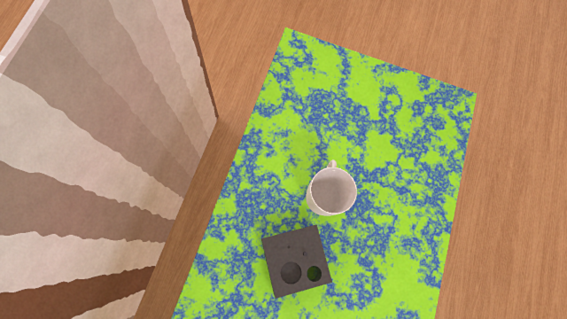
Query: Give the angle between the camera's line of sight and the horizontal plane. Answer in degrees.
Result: around 74°
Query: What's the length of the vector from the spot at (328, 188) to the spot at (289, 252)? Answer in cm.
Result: around 18.3 centimeters
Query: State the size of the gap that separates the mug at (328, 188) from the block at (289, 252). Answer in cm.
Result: around 2.4 centimeters
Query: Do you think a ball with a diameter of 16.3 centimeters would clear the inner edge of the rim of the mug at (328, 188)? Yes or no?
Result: no
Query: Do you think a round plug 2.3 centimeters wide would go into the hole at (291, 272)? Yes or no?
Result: yes
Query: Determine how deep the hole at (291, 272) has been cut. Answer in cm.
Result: around 2.4 centimeters
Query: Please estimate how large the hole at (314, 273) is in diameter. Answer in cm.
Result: around 3.2 centimeters
